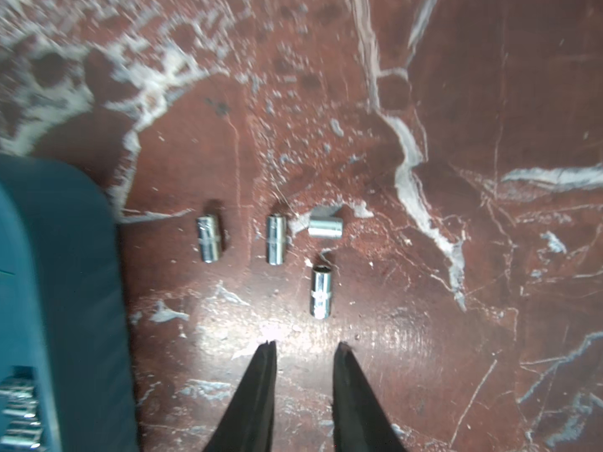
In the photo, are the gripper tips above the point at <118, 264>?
no
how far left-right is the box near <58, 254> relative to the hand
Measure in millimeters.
108 mm to the left
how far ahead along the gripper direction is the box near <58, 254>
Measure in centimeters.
3.7 cm
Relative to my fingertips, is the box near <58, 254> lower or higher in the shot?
higher
